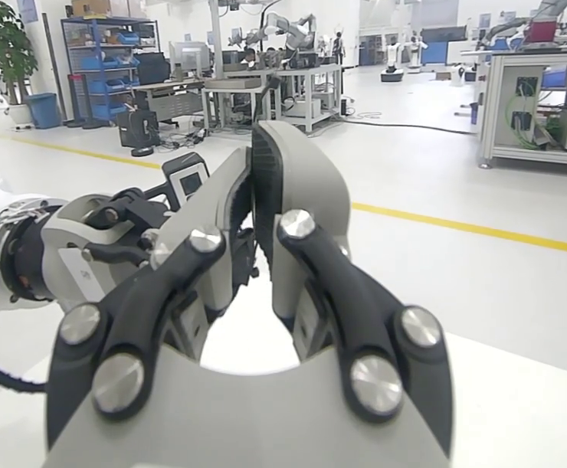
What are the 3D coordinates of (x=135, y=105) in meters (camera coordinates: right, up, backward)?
(-1.702, 1.459, -3.541)

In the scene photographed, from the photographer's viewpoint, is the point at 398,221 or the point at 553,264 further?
the point at 398,221

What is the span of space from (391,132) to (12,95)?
4.840 metres

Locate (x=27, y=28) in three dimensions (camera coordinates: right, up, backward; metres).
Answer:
(-3.035, 2.373, -3.293)

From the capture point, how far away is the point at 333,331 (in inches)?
3.14

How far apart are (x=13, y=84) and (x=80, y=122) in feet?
3.252

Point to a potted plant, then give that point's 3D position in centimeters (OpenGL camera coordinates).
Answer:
(3,42), at (-337.7, 224.9, -337.1)

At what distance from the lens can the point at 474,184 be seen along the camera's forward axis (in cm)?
253.2

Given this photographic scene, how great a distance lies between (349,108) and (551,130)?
2316mm

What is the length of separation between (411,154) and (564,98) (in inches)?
47.37

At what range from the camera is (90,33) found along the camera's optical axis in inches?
134.50

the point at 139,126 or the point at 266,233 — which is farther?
the point at 139,126

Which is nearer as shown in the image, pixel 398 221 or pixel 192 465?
pixel 192 465

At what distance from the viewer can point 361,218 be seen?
2174 millimetres

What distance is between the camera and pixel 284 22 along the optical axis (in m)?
3.422

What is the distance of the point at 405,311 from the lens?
3.19 inches

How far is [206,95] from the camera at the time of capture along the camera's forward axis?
369.6 cm

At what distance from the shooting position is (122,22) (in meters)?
3.515
